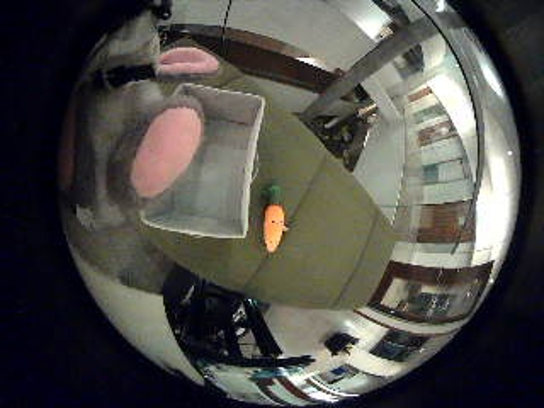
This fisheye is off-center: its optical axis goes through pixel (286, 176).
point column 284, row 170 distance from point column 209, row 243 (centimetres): 36.8
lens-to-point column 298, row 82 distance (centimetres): 398.6
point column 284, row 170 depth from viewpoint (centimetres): 48.5
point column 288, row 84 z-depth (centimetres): 377.1
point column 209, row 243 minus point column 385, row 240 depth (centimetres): -42.2
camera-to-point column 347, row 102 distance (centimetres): 486.4
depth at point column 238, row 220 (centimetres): 36.0
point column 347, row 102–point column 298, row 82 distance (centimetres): 243.6
